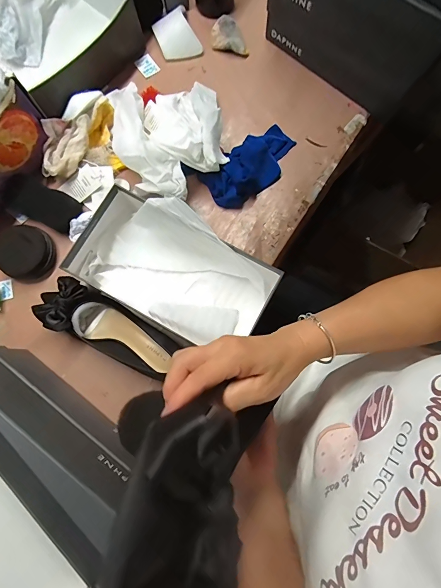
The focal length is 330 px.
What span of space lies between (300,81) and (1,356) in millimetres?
695

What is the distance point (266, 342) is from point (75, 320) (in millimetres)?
349

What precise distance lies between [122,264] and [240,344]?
0.364 metres

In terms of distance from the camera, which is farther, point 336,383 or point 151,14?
point 151,14

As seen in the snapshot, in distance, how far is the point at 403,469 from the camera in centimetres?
23.7

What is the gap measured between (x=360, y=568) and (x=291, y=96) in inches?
27.11

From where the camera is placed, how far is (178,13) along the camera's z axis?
61.7 centimetres

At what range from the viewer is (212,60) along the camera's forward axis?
643 mm

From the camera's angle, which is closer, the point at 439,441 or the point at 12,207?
the point at 439,441

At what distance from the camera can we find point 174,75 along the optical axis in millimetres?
649

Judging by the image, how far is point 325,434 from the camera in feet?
1.082

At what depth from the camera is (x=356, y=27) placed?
1.719 ft

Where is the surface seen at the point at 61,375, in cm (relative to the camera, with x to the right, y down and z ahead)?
(-26.6, 13.6, 55.1)

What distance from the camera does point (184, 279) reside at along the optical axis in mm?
553

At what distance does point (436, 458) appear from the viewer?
0.219 m

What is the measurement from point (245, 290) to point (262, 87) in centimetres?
39.9

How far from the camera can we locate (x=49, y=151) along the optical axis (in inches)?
22.81

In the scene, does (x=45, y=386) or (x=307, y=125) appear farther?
(x=307, y=125)

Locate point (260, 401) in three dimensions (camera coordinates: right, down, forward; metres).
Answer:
(0.035, 0.093, 0.282)

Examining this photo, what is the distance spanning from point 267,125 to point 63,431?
0.600 metres

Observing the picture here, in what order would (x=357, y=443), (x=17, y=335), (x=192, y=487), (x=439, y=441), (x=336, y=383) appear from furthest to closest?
1. (x=17, y=335)
2. (x=336, y=383)
3. (x=357, y=443)
4. (x=439, y=441)
5. (x=192, y=487)

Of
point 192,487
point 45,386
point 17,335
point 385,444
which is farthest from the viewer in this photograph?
point 17,335

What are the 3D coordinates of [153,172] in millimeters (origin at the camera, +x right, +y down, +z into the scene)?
(-105, -189, 519)
